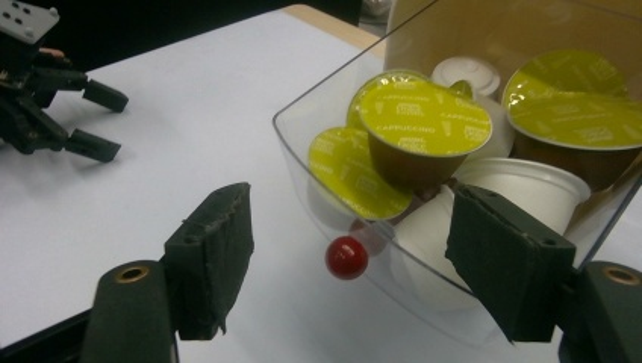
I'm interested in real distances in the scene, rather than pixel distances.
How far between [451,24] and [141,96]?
0.358 m

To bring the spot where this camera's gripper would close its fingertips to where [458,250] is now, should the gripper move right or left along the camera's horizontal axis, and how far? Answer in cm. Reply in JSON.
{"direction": "right", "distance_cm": 2.9}

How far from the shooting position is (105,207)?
0.948ft

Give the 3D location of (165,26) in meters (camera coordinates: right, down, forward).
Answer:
(-0.321, -0.322, 0.678)

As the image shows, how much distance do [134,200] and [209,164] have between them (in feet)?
0.245

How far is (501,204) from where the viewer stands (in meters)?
0.080

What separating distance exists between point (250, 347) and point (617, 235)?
1.056ft

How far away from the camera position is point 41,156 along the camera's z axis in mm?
327

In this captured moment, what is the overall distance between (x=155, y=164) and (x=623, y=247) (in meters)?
0.432

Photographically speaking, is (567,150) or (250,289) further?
(250,289)

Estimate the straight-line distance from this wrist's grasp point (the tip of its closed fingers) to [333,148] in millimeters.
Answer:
46

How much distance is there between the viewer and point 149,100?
1.294 feet

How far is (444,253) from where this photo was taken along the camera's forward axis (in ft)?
0.372

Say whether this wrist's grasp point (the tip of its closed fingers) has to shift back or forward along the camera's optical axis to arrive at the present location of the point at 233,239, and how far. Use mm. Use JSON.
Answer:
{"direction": "back", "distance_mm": 31}

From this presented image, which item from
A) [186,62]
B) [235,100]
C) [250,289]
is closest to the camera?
[250,289]

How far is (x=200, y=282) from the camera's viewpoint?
0.221 ft

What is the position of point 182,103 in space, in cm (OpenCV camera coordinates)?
(-16.5, -9.3, 39.2)

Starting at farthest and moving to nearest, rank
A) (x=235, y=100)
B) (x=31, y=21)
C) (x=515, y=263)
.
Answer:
(x=235, y=100) > (x=31, y=21) > (x=515, y=263)

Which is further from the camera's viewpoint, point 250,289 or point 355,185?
point 250,289

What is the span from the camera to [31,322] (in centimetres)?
22.5

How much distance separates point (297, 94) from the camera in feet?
1.348

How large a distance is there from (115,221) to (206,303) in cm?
26.0

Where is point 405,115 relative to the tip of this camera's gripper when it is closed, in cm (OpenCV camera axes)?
(2.6, -3.3, 2.2)

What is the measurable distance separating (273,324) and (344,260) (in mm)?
131

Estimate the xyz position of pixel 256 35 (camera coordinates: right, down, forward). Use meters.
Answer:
(-0.100, -0.228, 0.512)

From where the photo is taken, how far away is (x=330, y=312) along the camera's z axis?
9.27 inches

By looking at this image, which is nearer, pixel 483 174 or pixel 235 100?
pixel 483 174
